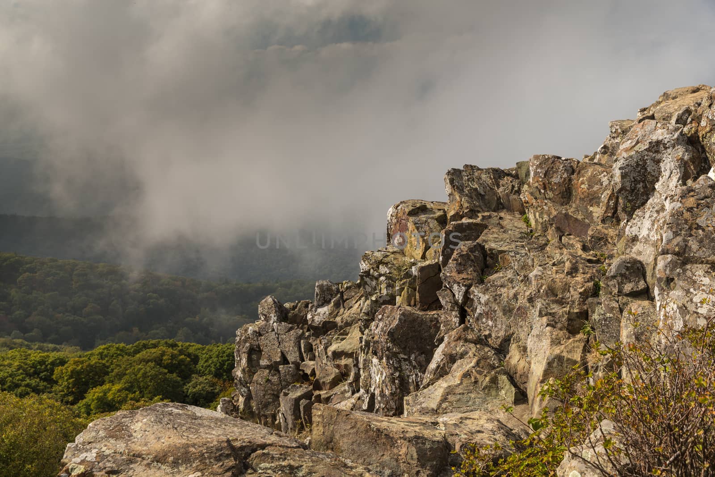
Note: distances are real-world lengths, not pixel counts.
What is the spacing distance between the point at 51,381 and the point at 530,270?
8030 centimetres

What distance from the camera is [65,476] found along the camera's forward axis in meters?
8.53

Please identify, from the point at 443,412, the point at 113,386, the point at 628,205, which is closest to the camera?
the point at 443,412

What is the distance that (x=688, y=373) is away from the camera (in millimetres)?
7039

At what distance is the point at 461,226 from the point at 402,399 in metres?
11.3

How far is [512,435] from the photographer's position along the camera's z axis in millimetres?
11086

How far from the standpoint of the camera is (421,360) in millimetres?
23469

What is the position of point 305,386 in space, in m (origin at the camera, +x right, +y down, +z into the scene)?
(-4.32, 12.43, 37.47)

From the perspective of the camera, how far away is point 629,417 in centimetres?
681

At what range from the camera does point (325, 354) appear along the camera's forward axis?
38.2 metres

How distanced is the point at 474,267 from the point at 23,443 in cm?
2676

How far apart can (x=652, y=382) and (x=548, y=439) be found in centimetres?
210

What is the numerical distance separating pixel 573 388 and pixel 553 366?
2.14m

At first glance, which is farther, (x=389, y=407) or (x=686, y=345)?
(x=389, y=407)

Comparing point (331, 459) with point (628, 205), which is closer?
point (331, 459)

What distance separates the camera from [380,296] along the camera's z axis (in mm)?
34000

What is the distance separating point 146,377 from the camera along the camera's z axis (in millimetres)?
67688

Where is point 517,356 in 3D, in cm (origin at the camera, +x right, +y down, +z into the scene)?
(687, 506, 1919)

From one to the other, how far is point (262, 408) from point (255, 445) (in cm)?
3335

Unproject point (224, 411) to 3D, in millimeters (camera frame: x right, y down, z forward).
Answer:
(-13514, 17565, 45312)

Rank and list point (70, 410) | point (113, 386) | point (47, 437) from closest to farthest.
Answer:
point (47, 437), point (70, 410), point (113, 386)

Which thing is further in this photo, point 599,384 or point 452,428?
point 452,428

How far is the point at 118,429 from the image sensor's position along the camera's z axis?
32.7 ft
